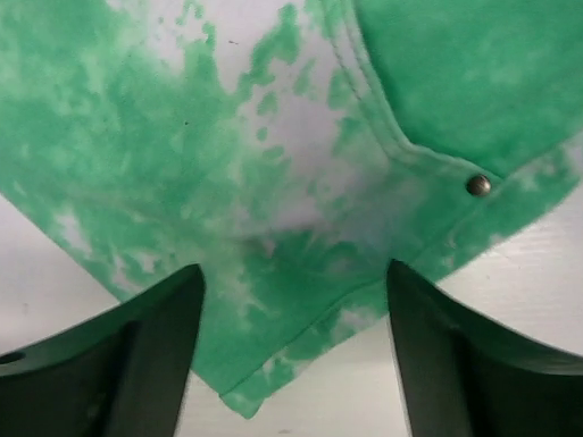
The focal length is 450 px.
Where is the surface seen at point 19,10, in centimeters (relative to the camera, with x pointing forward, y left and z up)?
(15.0, 9.0, 6.9)

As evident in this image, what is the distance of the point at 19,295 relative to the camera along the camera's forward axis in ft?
0.688

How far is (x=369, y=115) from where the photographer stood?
0.449 feet

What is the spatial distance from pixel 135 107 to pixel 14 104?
0.046 meters

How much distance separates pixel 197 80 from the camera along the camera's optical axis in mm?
147

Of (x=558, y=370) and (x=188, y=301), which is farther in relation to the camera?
(x=188, y=301)

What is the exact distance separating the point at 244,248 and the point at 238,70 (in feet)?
0.214

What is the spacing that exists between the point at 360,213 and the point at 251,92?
5.5cm

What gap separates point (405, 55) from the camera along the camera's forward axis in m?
0.129

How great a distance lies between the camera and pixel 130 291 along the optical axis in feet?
0.612

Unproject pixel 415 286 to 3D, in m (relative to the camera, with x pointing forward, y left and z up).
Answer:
(0.116, -0.032, -0.018)

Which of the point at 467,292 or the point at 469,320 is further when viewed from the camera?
the point at 467,292

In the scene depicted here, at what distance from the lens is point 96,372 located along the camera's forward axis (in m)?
0.076

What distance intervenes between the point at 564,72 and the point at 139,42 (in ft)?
0.431

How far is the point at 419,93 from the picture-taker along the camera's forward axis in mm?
133

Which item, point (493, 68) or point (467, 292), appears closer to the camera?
point (493, 68)

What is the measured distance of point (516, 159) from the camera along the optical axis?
0.455ft
